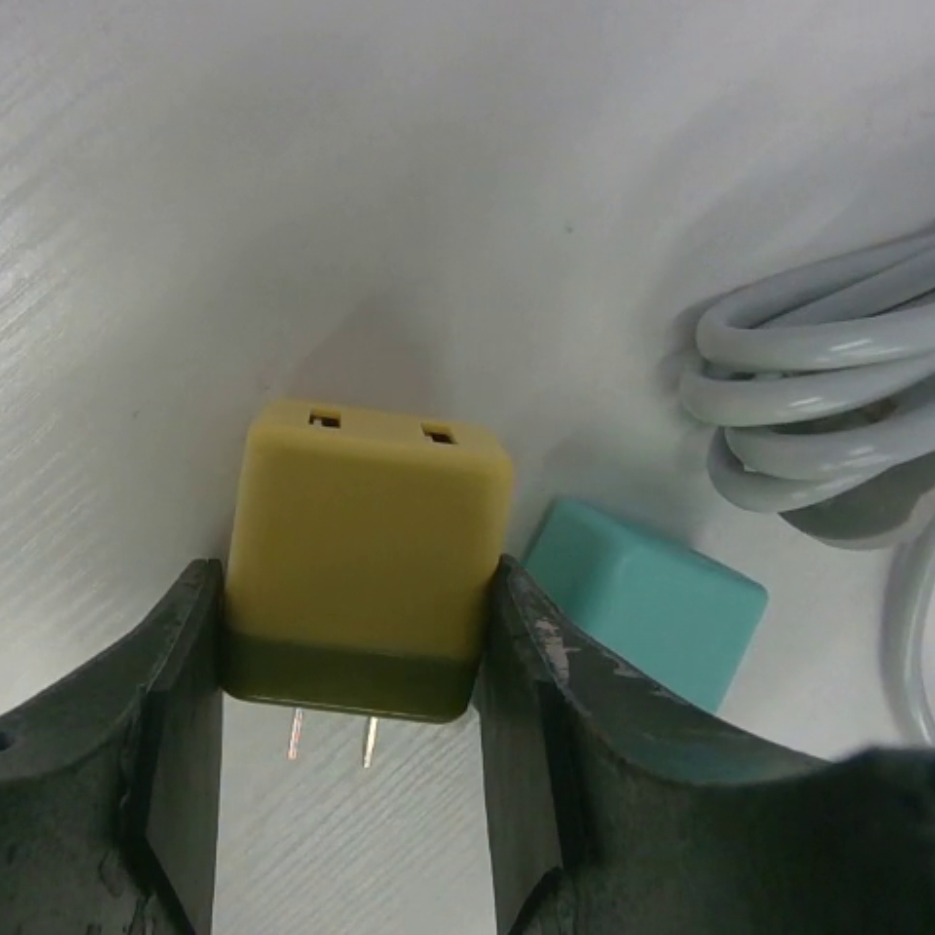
[request] If the image were flipped left-to-right, on which side of the yellow plug seen at (x=376, y=487) would the teal plug seen at (x=663, y=604) be, left or right?
A: left
B: right
[reply] A
[request] Suppose I flip the picture like a mirror. Where does the yellow plug seen at (x=376, y=487) land relative to the teal plug seen at (x=663, y=604): left or right?
A: right
B: left
[reply] A
